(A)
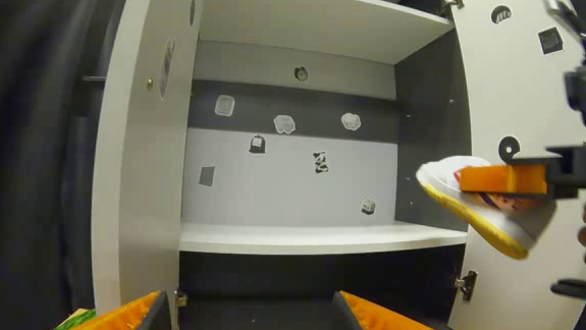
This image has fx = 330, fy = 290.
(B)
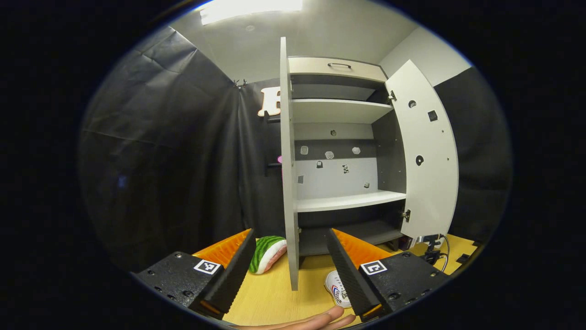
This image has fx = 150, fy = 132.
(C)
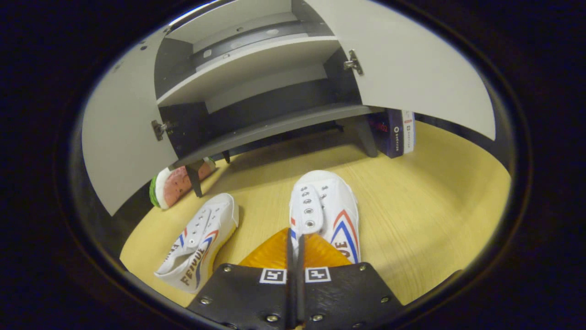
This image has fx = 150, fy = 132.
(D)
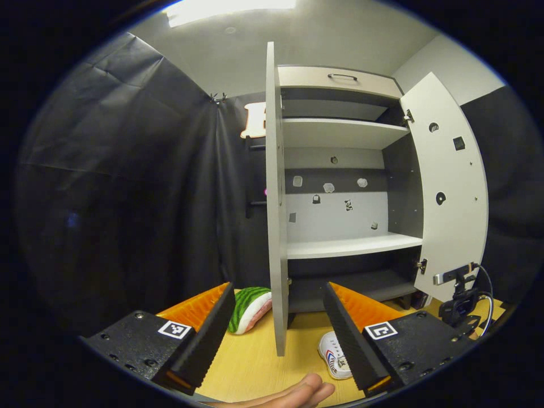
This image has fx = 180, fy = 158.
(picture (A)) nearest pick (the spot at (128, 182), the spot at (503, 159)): The spot at (128, 182)
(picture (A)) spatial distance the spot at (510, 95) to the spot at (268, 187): 48.1 cm
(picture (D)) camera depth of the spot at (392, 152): 58.2 cm
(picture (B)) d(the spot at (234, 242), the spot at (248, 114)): 106.7 cm
